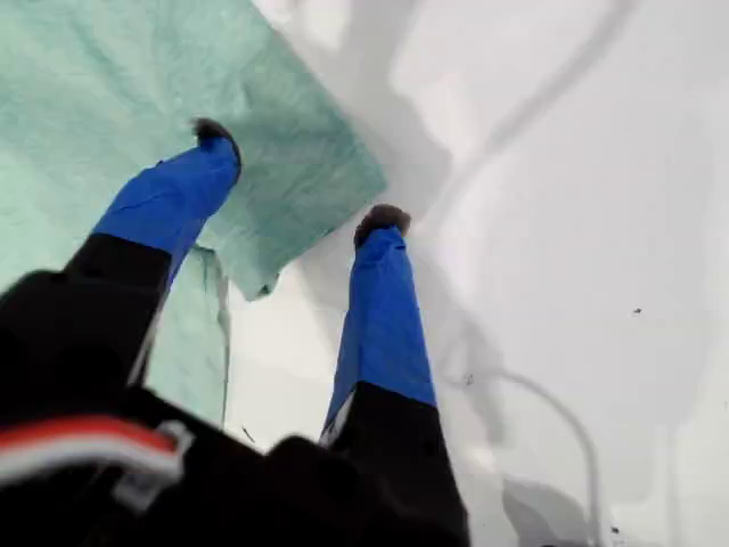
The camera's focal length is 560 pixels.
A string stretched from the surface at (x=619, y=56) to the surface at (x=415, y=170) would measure 3 inches.
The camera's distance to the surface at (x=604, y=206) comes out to 7 inches.
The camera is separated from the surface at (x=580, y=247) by 7 inches.
